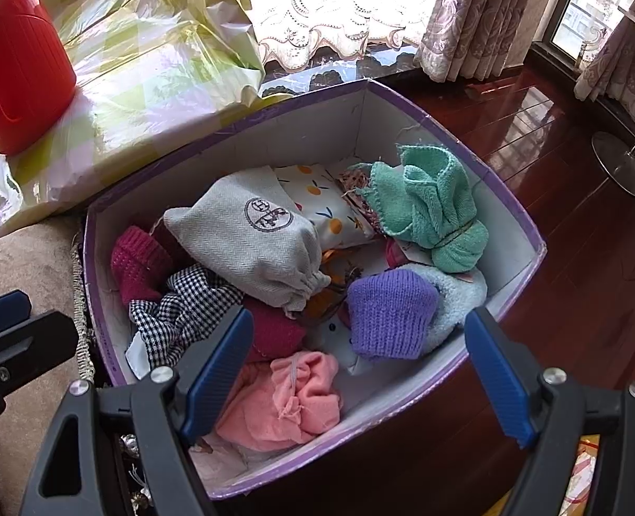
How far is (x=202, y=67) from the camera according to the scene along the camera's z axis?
25.5cm

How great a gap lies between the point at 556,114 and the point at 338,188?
61.17 inches

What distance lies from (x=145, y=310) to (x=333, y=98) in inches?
9.89

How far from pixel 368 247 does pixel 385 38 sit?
1.10 metres

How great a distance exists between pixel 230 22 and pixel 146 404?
340 mm

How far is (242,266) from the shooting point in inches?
8.16

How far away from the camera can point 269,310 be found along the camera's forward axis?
0.734 feet

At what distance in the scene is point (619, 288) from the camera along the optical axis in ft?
2.54

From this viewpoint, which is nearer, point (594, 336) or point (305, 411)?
point (305, 411)

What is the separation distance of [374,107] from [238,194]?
0.18m

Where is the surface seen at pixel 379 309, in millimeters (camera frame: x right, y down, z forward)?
(44, 38, 228)

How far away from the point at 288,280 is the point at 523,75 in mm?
1864

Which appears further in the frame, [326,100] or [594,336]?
[594,336]

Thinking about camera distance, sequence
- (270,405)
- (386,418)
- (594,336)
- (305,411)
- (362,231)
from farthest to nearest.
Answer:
(594,336) > (362,231) > (270,405) > (305,411) > (386,418)

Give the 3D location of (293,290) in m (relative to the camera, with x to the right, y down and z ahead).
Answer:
(-0.016, 0.022, 0.218)

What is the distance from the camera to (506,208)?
0.23 meters

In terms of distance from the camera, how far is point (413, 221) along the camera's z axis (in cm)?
25.6

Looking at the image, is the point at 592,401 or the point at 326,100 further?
the point at 326,100

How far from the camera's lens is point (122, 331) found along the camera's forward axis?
214 mm

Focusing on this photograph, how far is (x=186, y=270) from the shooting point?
232 millimetres

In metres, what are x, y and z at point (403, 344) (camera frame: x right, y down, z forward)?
(0.059, 0.063, 0.218)

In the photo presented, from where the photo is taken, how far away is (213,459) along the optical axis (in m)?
0.21

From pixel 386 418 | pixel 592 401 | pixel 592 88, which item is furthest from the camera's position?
pixel 592 88
